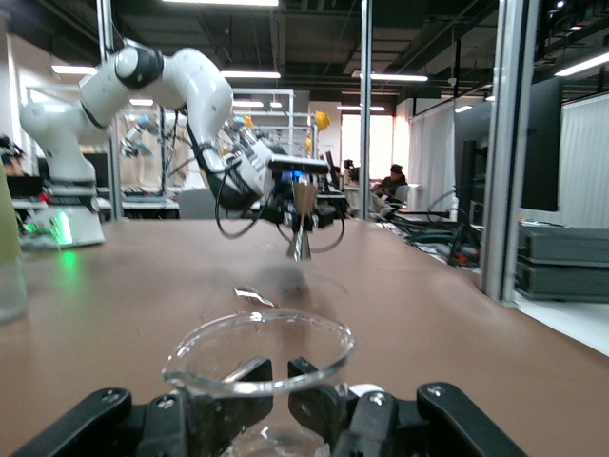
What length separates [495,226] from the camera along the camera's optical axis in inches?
23.31

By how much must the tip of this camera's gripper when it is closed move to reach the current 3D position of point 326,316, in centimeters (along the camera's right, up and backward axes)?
(4.1, -7.0, -38.8)

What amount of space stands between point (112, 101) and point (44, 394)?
0.762 metres

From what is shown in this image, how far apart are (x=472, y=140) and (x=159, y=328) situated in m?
1.016

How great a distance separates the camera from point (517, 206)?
0.584 meters

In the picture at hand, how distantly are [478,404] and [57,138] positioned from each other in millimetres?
1075

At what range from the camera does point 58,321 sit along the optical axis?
52.4 cm

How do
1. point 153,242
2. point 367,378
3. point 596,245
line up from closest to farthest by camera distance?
point 367,378 < point 596,245 < point 153,242

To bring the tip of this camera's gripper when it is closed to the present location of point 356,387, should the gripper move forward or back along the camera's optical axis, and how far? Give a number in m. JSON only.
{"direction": "forward", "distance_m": 0.025}

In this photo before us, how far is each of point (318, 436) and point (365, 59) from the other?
1768 millimetres

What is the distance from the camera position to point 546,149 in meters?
0.883

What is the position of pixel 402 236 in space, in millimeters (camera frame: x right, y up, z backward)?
(345, -23, -1318)

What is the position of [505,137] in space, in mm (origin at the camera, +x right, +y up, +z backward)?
(311, 145, -572)

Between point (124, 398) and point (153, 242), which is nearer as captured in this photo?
point (124, 398)

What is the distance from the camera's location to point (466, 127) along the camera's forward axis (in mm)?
1244

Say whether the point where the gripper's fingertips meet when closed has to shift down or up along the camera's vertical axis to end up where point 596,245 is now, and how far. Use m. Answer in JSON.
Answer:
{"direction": "up", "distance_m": 0.033}

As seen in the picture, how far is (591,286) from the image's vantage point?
25.78 inches

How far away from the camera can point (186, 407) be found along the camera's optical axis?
9.8cm

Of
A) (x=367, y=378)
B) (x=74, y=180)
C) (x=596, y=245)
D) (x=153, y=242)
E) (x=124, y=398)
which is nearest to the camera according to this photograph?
(x=124, y=398)

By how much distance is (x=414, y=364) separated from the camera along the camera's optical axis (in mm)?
414

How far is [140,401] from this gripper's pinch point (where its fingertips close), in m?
0.249

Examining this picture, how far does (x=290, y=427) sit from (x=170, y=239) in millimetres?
1215

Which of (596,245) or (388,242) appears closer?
(596,245)

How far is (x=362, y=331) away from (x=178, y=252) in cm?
67.0

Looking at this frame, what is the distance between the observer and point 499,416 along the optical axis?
1.056 feet

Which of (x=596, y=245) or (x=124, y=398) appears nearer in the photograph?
(x=124, y=398)

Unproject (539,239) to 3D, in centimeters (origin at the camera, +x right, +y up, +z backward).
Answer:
(42.1, -1.7, -66.2)
